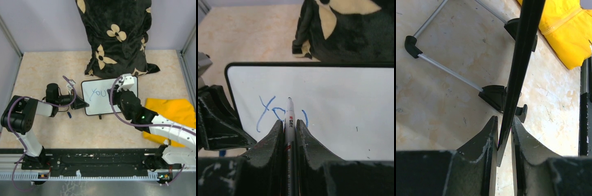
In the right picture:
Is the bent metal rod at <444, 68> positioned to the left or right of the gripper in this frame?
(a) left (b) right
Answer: a
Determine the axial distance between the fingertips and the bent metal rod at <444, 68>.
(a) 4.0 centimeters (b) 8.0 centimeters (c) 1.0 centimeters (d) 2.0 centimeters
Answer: b
